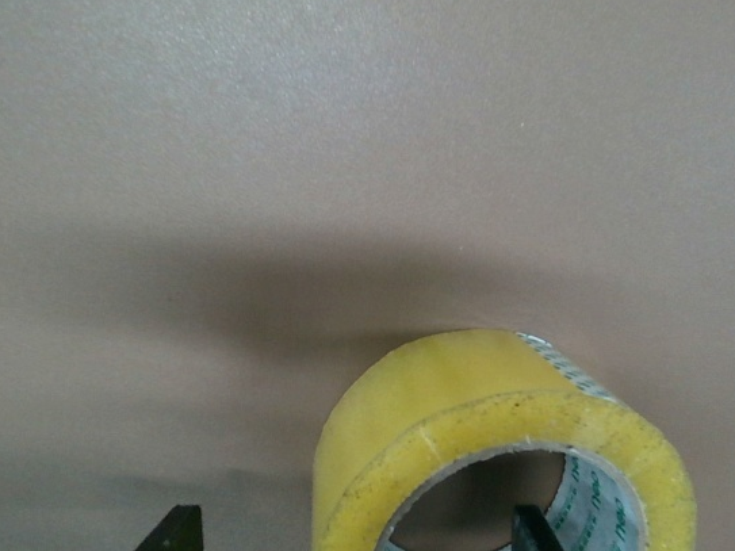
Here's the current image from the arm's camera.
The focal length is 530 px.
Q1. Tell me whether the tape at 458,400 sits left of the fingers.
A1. No.

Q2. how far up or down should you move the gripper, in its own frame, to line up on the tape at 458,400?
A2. Shift 4.6 cm up to line up.

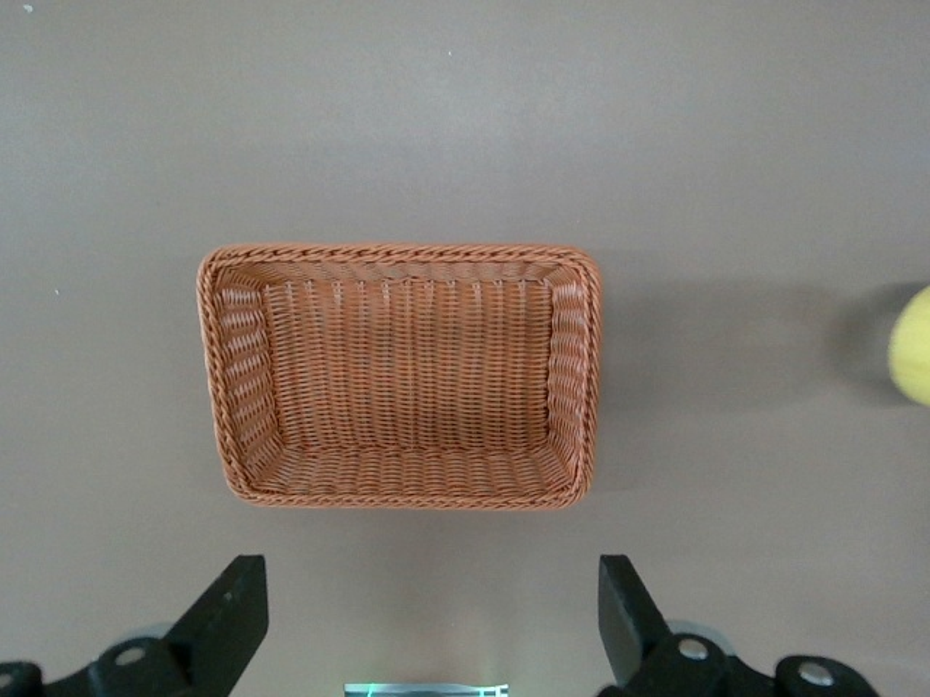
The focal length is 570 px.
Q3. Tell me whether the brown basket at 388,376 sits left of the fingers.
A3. Yes.

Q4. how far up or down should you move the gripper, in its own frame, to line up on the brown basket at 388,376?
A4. Shift 0.6 cm up to line up.

